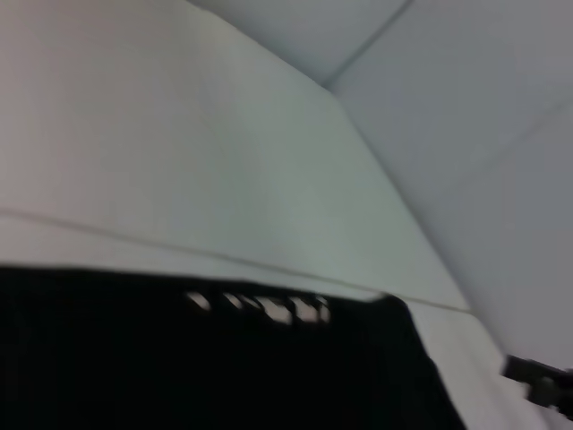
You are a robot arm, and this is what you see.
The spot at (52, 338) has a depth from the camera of twenty-eight centimetres.
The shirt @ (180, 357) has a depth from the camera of thirty-four centimetres.
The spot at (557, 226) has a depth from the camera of ninety centimetres.
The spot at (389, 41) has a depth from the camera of one hundred fourteen centimetres.
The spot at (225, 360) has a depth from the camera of thirty-seven centimetres.
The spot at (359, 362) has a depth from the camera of fifty-one centimetres.
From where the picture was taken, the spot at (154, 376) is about thirty-two centimetres away.
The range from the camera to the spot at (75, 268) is thirty-four centimetres.
